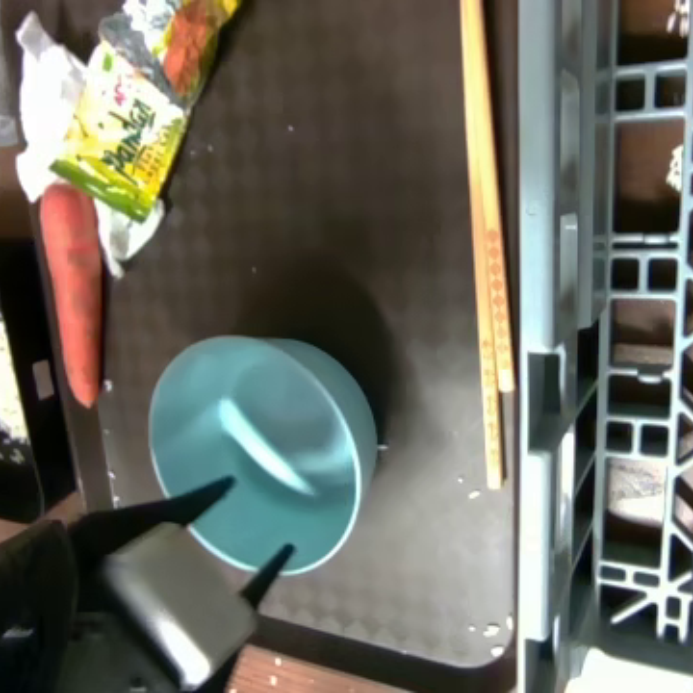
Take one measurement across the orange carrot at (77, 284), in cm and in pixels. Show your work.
Actual size ~ 13.1 cm
Edge pixels: (62, 182), (95, 399)
Apparent size = sqrt((95 - 62)**2 + (399 - 182)**2) = 219 px
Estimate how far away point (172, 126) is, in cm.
31.7
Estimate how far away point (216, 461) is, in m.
0.342
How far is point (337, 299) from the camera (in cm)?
31.0
